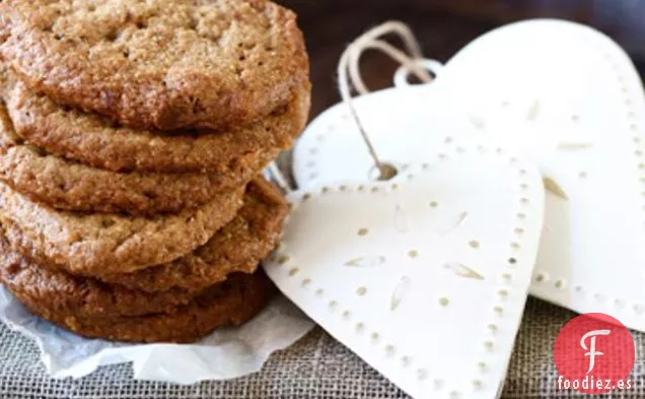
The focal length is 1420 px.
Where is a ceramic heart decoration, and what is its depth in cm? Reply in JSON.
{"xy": [421, 266], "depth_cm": 35.7}
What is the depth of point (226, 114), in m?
0.335
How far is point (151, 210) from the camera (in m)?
0.337
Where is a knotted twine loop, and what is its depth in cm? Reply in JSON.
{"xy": [358, 84], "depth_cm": 43.2}
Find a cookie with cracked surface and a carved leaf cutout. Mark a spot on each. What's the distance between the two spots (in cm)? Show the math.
Cookie with cracked surface: pixel (173, 323), depth ≈ 35.3 cm
Carved leaf cutout: pixel (366, 261), depth ≈ 36.1 cm
Difference in the image plane ≈ 5.0 cm
Depth difference = 36.1 - 35.3 = 0.8 cm
Total distance = sqrt(difference in the image plane^2 + depth difference^2) = sqrt(5.0^2 + 0.8^2) = 5.1 cm
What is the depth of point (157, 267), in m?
0.343
